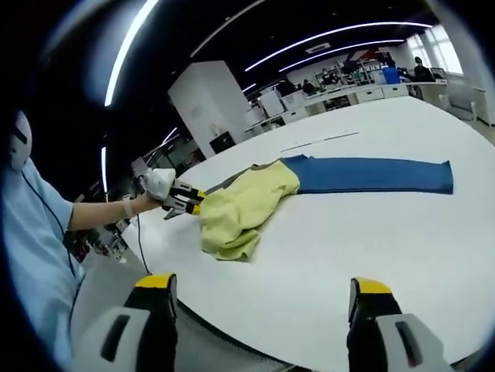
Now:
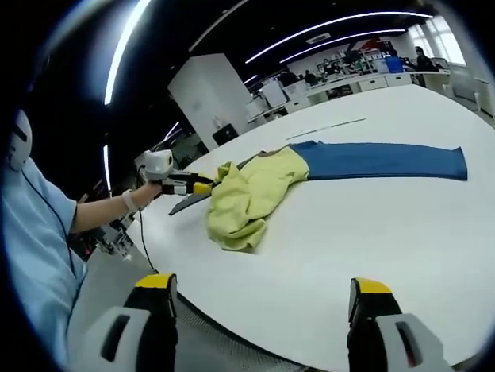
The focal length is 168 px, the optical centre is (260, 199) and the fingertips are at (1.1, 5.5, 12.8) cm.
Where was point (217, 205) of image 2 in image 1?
[211, 216]
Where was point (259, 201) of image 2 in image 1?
[252, 212]
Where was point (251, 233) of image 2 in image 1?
[245, 242]
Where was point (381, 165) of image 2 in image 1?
[368, 180]
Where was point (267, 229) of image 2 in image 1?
[260, 240]
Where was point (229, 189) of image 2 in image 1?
[222, 201]
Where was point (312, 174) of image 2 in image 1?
[302, 188]
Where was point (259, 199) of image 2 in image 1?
[252, 210]
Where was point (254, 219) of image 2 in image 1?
[247, 229]
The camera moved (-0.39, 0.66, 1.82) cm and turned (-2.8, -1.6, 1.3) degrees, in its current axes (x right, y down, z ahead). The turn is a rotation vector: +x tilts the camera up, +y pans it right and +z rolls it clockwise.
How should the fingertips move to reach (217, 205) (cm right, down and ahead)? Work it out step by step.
Same point in image 1: (211, 216)
Lens distortion: small
With the camera's turn undone = (211, 216) rotated by (2.8, 1.6, -1.3) degrees = (217, 209)
Shift in y = 209 - 205 = 4 px, too small to triangulate
Estimated depth: about 32.9 cm
Right of the camera = (x - centre x) * depth / focal length = (217 - 260) * 32.9 / 168 = -8.4 cm
Down from the camera = (y - centre y) * depth / focal length = (205 - 199) * 32.9 / 168 = 1.2 cm
Offset = (right, down, depth) - fingertips = (-8.4, 1.2, 32.9) - (1.1, 5.5, 12.8) = (-9.5, -4.3, 20.1) cm
Between the fingers? no
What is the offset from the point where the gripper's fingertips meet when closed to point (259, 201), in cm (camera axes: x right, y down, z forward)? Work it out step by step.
Same point in image 1: (252, 212)
Lens distortion: small
With the camera's turn undone = (252, 212) rotated by (2.8, 1.6, -1.3) degrees = (257, 204)
Shift in y = 204 - 201 = 3 px, too small to triangulate
Estimated depth: about 29.9 cm
Right of the camera: about 0.0 cm
Down from the camera: about 0.4 cm
Offset = (right, down, depth) - fingertips = (0.0, 0.4, 29.9) - (1.1, 5.5, 12.8) = (-1.1, -5.1, 17.1) cm
Between the fingers? no
